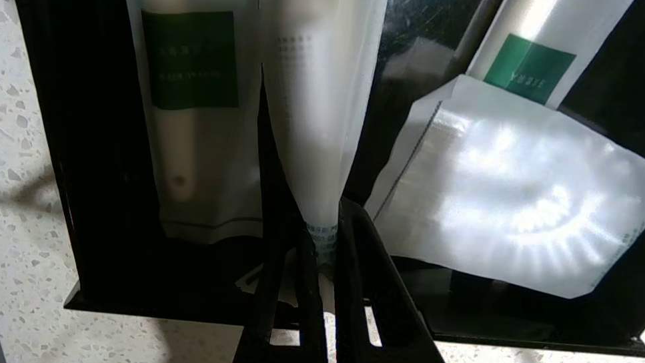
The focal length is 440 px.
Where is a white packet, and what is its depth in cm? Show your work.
Position in the image: (512, 200)
Endpoints: (393, 145), (623, 251)
Apparent size = sqrt((623 - 393)^2 + (251 - 145)^2) = 253 px
Physical size ≈ 8.0 cm
Distance = focal length * physical size / apparent size = 440 * 8.0 / 253 = 13.9 cm
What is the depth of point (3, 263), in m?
0.199
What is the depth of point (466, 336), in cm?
15.5
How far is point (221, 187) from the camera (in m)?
0.157
